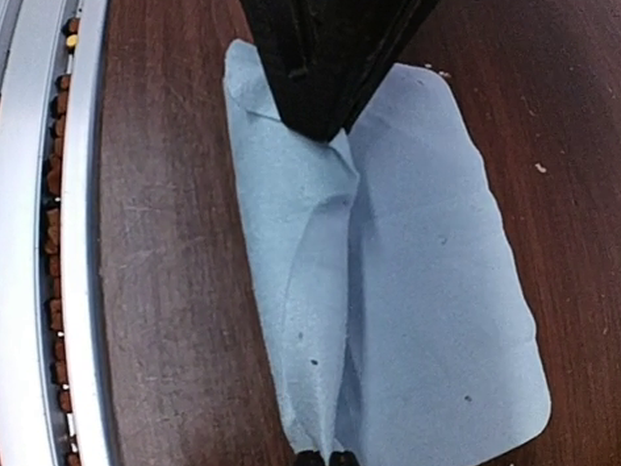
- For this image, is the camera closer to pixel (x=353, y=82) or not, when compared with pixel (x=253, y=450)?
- Yes
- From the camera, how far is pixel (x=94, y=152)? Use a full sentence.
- Pixel (x=94, y=152) sits 13.3 centimetres from the camera.
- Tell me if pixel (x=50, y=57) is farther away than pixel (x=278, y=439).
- Yes
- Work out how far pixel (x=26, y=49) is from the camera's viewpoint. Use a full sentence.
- Looking through the camera, pixel (x=26, y=49) is about 14.1 centimetres away.
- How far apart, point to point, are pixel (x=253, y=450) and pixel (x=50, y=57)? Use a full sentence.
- Between pixel (x=253, y=450) and pixel (x=50, y=57), the distance is 15.5 centimetres.
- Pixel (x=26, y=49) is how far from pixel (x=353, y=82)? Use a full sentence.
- As the crow flies, pixel (x=353, y=82) to pixel (x=26, y=49) is 13.8 centimetres.
